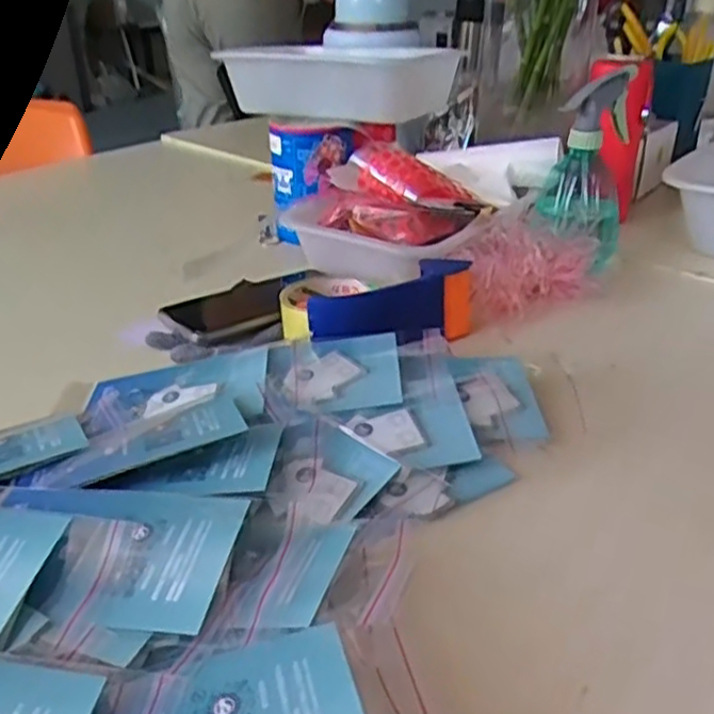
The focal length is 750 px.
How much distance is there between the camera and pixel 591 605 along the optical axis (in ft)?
1.249

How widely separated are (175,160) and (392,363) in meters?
0.810

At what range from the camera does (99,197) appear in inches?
47.91

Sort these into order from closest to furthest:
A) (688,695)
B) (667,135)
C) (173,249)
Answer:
(688,695), (667,135), (173,249)

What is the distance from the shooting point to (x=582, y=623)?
36.6cm

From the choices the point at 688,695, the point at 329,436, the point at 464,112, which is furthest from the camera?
the point at 464,112

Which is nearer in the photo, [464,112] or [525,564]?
[525,564]

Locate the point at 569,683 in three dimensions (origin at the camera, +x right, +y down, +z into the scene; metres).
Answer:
(0.095, 0.146, 0.334)

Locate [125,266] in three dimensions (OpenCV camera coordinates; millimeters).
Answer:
(-351, -136, 1133)

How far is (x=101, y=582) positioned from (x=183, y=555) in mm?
38

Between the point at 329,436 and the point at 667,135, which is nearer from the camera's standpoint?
the point at 329,436

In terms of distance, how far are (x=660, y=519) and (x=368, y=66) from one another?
502mm

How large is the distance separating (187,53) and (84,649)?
1821 mm

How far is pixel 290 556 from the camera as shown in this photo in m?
0.361

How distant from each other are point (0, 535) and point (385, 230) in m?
0.421

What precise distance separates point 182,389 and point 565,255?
0.358m

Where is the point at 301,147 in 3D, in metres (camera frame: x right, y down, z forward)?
(-0.057, -0.214, 0.765)

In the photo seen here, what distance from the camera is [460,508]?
1.424 feet

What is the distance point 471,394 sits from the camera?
50.6 cm

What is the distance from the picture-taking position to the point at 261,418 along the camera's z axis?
0.487 meters

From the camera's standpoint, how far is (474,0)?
1.036 m

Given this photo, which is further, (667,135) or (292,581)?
(667,135)

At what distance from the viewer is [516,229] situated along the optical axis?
66.4cm
